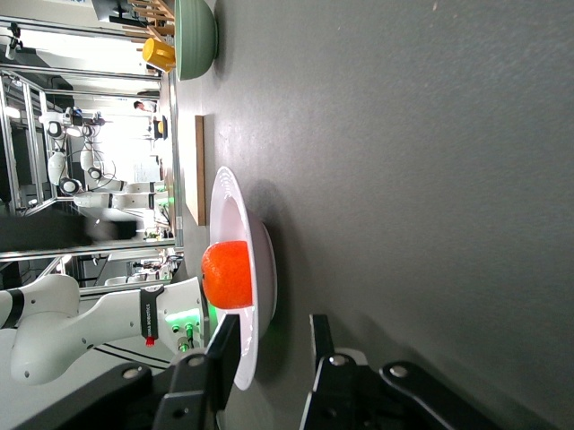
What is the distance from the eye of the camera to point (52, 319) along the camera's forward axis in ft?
2.367

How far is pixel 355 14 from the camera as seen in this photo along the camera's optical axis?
0.577 ft

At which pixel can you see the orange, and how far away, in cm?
[226, 272], 30.5 cm

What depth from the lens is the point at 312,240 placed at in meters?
0.238

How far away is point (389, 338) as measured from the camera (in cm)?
16.3

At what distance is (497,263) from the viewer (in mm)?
110

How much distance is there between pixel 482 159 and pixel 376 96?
6.8cm

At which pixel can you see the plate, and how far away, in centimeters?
(230, 213), 38.5 centimeters

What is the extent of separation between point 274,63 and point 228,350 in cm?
23.7

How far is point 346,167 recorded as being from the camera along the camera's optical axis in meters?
0.192

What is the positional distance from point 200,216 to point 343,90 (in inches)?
23.88

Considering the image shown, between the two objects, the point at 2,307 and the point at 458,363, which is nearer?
the point at 458,363

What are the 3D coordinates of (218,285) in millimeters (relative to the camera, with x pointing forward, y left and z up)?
(307, 63, -61)

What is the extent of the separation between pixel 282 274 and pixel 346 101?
0.161 meters

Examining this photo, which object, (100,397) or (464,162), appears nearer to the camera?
(100,397)

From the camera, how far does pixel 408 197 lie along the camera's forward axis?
0.147 metres

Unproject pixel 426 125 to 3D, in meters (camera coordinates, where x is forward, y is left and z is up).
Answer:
(0.135, -0.053, 0.035)

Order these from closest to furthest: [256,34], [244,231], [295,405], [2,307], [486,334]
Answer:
[486,334], [295,405], [256,34], [244,231], [2,307]

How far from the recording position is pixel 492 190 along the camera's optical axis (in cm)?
11.0
